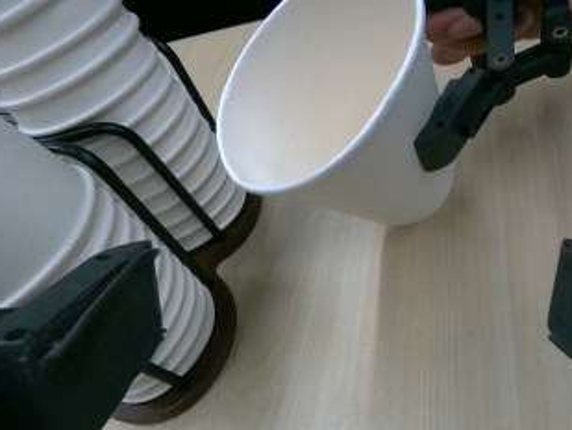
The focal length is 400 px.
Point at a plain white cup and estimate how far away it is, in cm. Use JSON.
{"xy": [332, 91], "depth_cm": 18.8}
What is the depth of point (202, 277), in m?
0.261
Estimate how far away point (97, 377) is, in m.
0.067
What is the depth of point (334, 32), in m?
0.175
